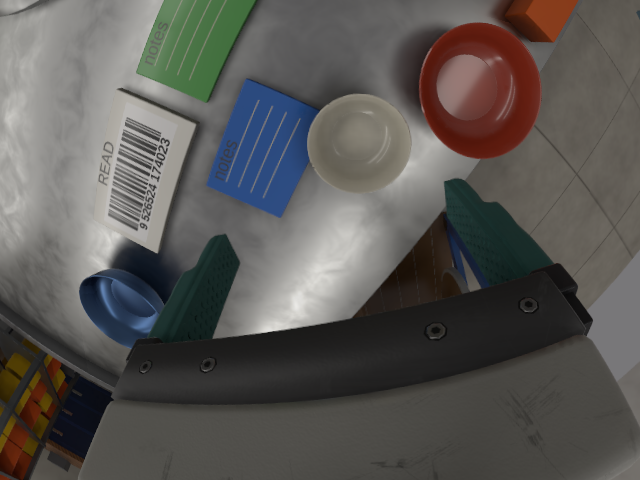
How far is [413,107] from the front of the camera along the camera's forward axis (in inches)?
13.11

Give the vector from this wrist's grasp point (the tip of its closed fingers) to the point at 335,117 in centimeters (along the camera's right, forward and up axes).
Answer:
(1.0, 18.3, 13.1)

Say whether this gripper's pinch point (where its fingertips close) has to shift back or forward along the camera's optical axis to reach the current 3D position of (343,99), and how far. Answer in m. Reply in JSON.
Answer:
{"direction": "forward", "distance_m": 0.142}

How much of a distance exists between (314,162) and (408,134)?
0.343 ft

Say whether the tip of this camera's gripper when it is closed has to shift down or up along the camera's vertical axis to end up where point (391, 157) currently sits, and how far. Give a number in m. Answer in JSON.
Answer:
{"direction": "up", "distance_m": 0.088}

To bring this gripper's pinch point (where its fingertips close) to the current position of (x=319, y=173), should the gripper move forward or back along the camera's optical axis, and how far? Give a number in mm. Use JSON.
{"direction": "forward", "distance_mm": 179}

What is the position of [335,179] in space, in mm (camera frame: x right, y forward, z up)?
(17, 347, 68)

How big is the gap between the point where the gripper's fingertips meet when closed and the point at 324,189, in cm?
24.9

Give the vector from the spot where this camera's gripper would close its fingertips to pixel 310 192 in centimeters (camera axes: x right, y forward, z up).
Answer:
(-2.0, 24.5, 5.3)

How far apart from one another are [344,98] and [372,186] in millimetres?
104

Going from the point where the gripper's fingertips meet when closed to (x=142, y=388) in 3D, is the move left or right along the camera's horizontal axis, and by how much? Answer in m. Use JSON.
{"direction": "left", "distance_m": 0.051}

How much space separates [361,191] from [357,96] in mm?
105

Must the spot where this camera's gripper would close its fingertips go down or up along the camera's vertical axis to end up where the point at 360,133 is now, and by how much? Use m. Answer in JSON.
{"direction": "up", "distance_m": 0.116}

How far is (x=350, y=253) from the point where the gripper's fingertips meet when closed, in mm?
297

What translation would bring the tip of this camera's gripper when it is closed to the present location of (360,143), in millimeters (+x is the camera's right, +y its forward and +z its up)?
(40, 201, 106)

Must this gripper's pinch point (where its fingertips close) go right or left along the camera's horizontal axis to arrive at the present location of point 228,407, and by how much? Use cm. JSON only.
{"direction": "left", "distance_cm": 2.5}

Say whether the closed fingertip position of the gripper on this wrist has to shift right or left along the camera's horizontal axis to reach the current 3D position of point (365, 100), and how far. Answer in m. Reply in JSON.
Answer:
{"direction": "right", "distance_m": 0.042}

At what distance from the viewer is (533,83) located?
0.26 meters

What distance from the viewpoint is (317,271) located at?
0.47 meters

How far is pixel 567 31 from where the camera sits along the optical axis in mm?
829
